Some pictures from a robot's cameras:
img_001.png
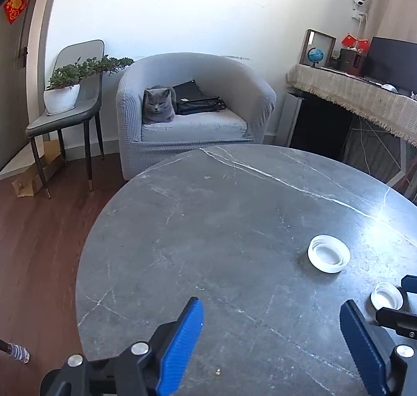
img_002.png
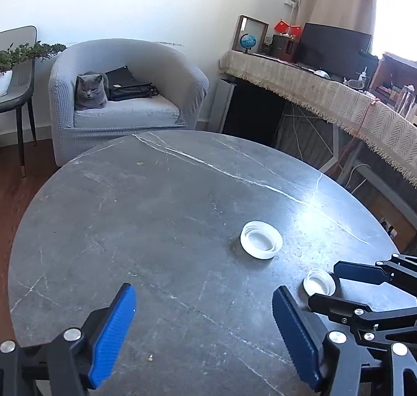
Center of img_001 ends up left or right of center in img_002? left
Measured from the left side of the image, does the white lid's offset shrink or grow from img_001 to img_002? shrink
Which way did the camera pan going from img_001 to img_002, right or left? right
